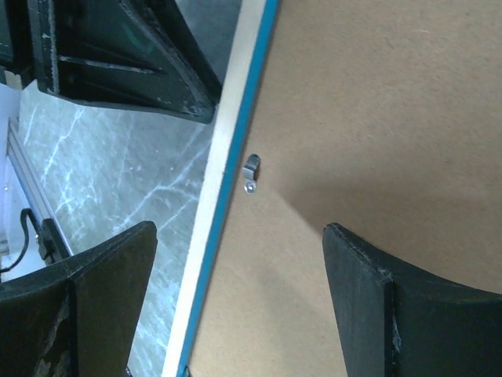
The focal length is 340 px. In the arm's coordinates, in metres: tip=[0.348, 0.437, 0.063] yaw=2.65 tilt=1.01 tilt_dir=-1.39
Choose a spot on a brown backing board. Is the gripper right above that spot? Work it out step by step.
Brown backing board: at (413, 137)
Going straight down, the gripper lands at: (290, 216)
Error right in the picture ≈ 0.057 m
Error up in the picture ≈ 0.040 m
Picture right, in the arm's axes = (cos(yaw), sin(yaw)) = (cos(2.65), sin(2.65)) = (-0.882, 0.472)
Picture up, in the arm's axes = (-sin(yaw), cos(yaw)) = (-0.472, -0.882)
Move = error right × picture right + error up × picture up = 0.057 × (-0.882, 0.472) + 0.040 × (-0.472, -0.882) = (-0.069, -0.008) m
Target = tip + move = (0.348, 0.437) + (-0.069, -0.008) = (0.279, 0.429) m
Length of the move = √((-0.069)² + (-0.008)²) = 0.069 m
Lined up (within 0.02 m)? 0.069 ≥ 0.02, so no
